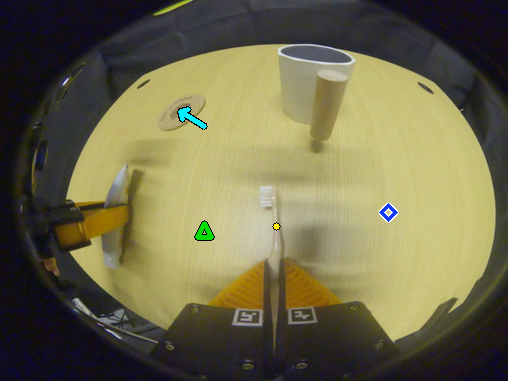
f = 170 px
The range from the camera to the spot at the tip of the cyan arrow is 0.26 metres.
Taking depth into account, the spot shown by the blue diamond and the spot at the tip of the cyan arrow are 0.36 metres apart.
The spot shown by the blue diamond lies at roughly 0.15 metres from the camera.
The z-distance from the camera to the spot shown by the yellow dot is 0.17 metres.
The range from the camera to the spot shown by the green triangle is 0.19 metres.
